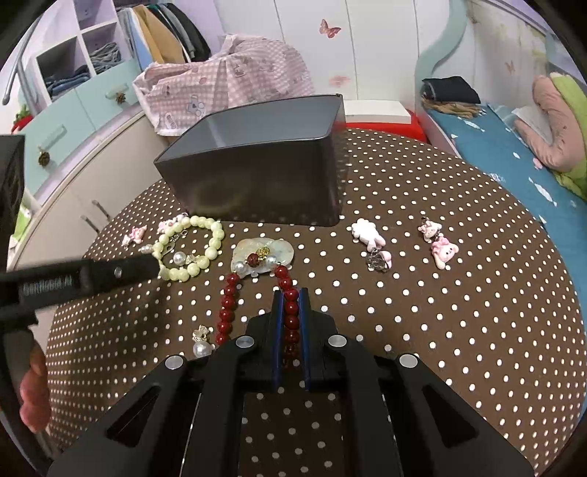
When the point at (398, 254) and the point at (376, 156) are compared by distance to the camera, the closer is the point at (398, 254).
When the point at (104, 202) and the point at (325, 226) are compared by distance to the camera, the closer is the point at (325, 226).
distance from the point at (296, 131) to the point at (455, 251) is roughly 12.8 cm
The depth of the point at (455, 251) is 12.2 cm.
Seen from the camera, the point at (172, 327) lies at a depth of 13.7 cm.
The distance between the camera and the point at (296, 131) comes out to 12.2 cm.
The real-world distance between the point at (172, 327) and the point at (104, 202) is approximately 79.0 cm.
